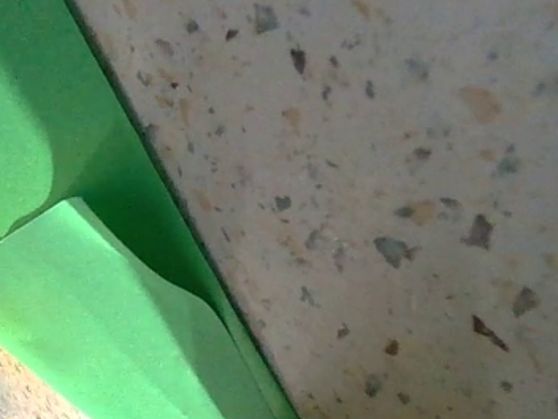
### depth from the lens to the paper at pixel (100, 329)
Roughly 107 millimetres.

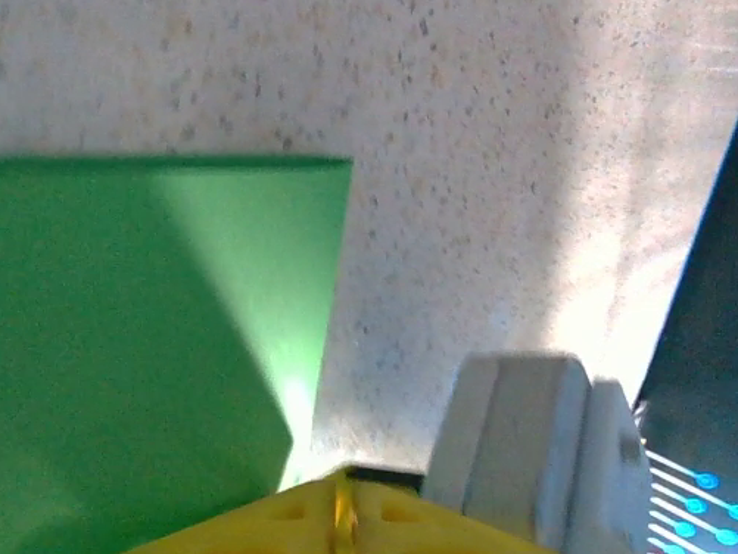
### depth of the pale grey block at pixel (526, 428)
Roughly 104 millimetres.

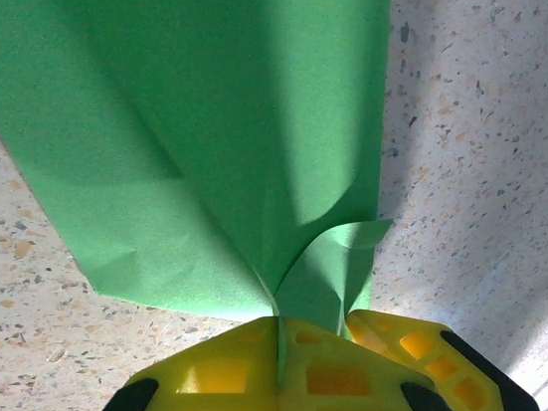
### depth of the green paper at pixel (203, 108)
Roughly 95 millimetres.

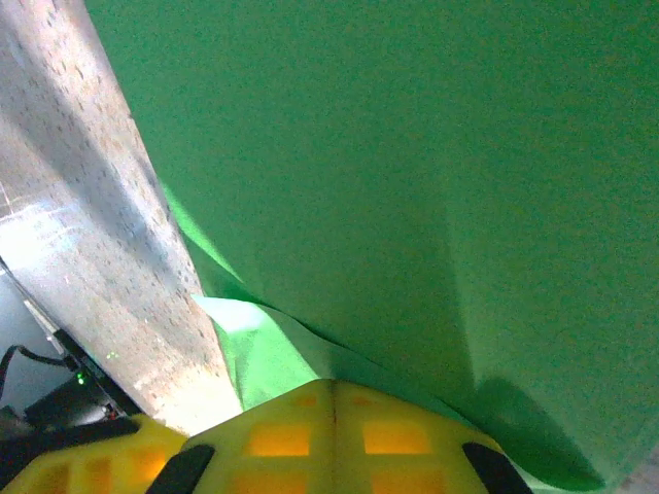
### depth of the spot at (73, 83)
Roughly 105 millimetres.

